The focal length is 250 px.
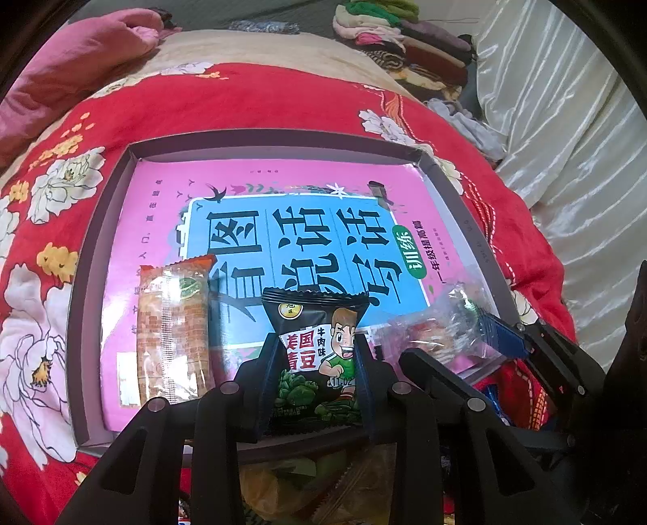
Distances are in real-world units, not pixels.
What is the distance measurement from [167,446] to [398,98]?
0.61 m

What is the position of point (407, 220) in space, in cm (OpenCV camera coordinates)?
(8.0, -5.0, 21.0)

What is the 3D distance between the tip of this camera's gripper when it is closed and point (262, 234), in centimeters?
8.3

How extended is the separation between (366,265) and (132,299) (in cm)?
16.0

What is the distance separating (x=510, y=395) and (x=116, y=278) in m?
0.31

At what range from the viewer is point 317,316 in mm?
109

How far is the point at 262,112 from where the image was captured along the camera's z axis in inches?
10.15

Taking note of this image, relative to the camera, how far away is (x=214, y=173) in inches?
7.24

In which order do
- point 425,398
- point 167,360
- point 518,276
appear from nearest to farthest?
1. point 425,398
2. point 167,360
3. point 518,276

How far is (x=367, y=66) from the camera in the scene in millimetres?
609

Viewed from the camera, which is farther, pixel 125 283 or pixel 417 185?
pixel 417 185

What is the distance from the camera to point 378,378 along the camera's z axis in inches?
3.33

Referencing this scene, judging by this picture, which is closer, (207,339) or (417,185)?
(207,339)

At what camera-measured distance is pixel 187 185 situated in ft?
0.56

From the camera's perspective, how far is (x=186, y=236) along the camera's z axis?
15.3 cm

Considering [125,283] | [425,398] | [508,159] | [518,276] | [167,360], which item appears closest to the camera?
[425,398]

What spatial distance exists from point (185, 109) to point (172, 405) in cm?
32.9

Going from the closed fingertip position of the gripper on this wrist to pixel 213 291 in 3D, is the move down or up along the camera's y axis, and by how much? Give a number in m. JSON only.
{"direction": "up", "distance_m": 0.026}

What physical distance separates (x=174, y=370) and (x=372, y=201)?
196 millimetres

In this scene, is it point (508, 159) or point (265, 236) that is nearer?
point (265, 236)

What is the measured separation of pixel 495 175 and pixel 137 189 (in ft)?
1.68

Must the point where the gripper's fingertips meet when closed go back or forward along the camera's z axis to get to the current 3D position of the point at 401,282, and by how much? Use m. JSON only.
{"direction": "forward", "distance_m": 0.046}

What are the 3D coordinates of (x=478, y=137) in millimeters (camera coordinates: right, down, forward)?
(853, -741, 972)

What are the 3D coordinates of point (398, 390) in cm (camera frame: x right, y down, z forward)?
(2.7, 3.9, 7.5)

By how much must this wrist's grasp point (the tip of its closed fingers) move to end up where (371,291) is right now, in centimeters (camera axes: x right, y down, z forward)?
(3.6, -2.5, 3.5)

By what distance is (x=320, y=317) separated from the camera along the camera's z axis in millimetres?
109

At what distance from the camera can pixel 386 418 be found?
0.07 m
